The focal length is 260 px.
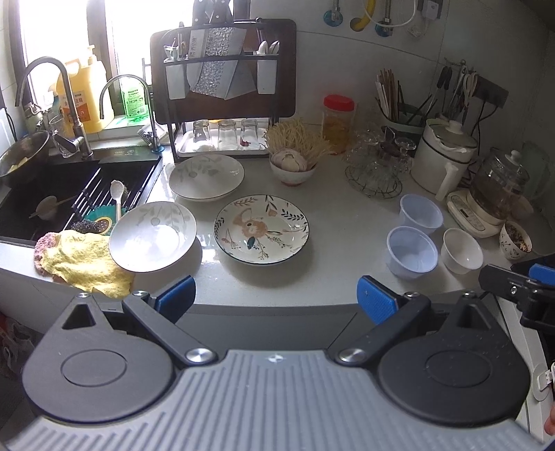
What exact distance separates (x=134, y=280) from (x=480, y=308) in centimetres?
49.6

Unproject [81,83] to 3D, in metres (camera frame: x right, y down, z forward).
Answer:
(-0.652, -0.453, 0.597)

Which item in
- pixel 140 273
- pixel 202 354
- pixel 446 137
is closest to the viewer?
pixel 202 354

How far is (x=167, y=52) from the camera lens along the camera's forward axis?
0.479 meters

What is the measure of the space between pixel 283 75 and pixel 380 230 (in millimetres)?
475

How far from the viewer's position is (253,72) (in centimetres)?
55.9

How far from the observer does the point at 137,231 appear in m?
0.492

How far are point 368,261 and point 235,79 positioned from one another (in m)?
0.515

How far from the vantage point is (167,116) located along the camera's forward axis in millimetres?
585

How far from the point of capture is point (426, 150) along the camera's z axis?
629 millimetres

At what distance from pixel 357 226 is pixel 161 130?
0.662 metres

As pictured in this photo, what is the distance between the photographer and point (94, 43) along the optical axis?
23.75 inches

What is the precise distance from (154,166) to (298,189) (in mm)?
424

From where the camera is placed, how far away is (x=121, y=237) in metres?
0.462

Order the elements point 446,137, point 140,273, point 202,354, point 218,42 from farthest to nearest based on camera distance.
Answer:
point 446,137 → point 218,42 → point 140,273 → point 202,354

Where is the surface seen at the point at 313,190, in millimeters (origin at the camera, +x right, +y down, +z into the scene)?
(90, -69, 635)

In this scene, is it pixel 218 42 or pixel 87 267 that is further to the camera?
pixel 218 42

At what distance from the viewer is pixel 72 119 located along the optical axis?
59.7cm

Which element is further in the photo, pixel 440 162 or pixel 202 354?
pixel 440 162

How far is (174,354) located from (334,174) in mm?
675

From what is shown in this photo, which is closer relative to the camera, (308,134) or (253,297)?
(253,297)

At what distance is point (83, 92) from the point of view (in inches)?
24.38

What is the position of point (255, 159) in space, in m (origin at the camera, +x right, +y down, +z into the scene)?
(-0.057, -0.164, 0.715)
